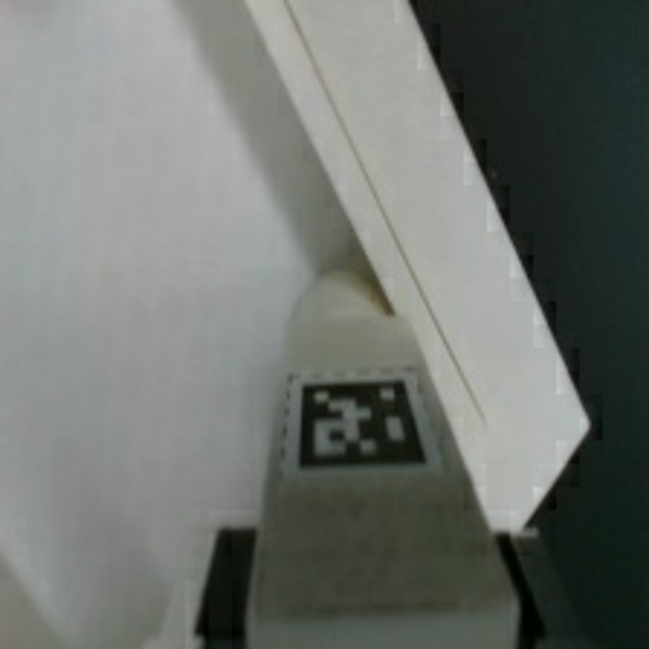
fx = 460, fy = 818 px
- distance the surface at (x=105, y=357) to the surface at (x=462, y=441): 11 centimetres
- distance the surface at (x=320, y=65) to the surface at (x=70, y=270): 8 centimetres
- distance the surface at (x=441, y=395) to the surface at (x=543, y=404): 3 centimetres
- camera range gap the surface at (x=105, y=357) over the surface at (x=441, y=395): 2 centimetres
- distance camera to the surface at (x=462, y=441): 12 centimetres
